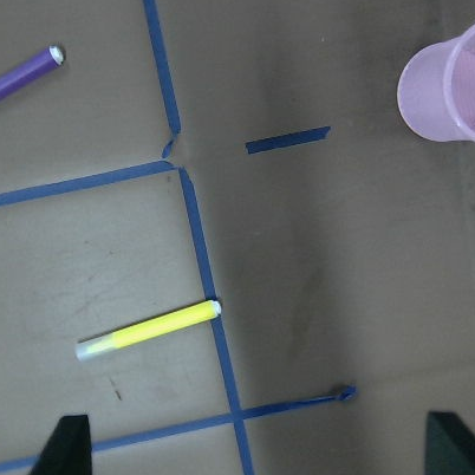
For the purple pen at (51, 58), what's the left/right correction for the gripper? Left: 5.8 inches
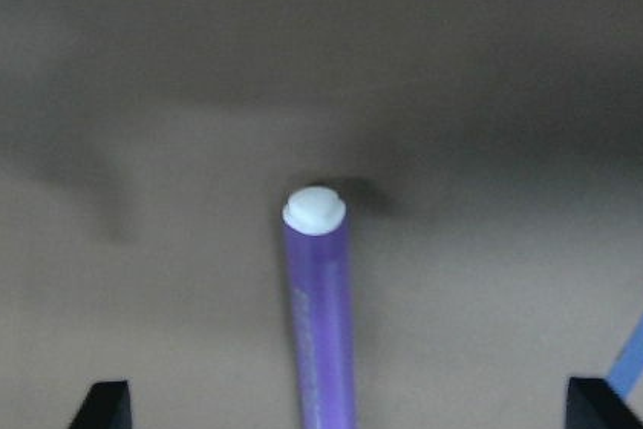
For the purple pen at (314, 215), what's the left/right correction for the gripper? Left: 0.3 inches
